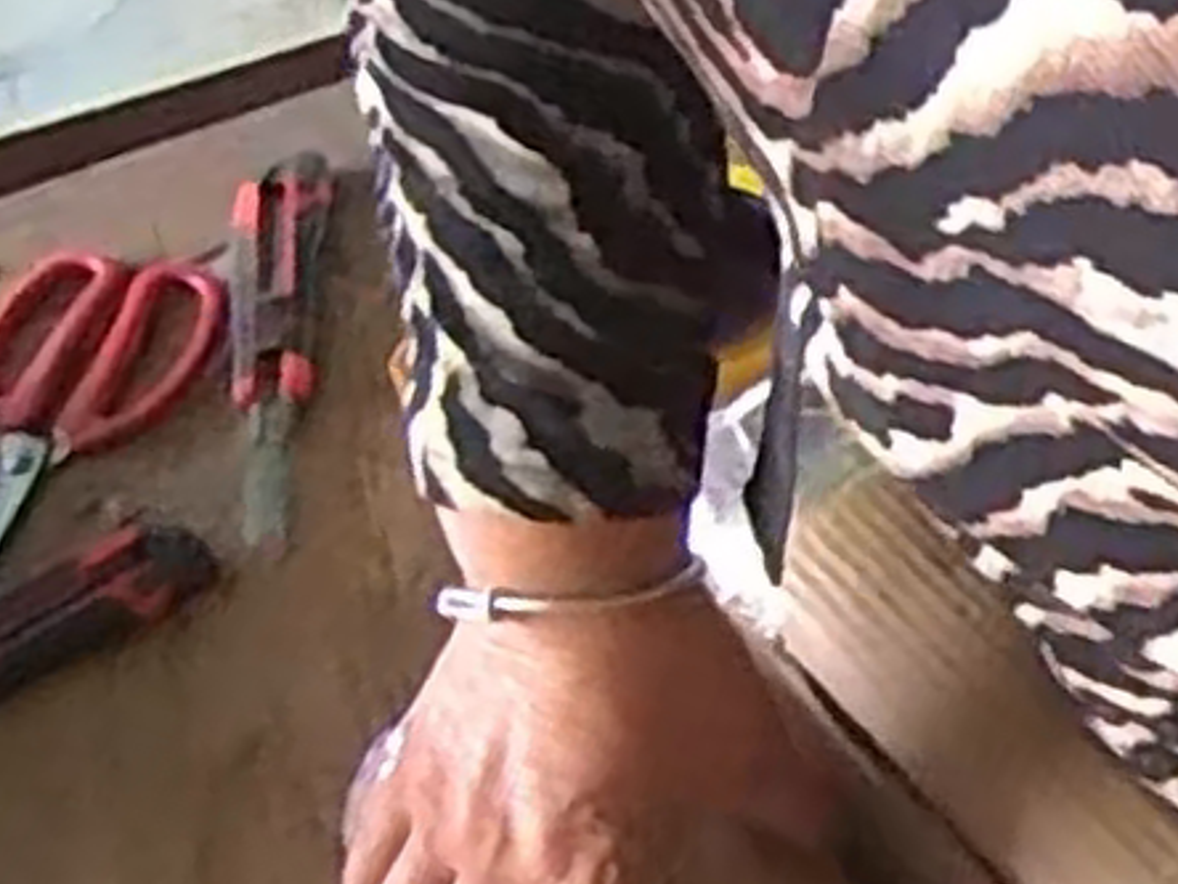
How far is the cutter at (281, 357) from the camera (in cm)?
74.7
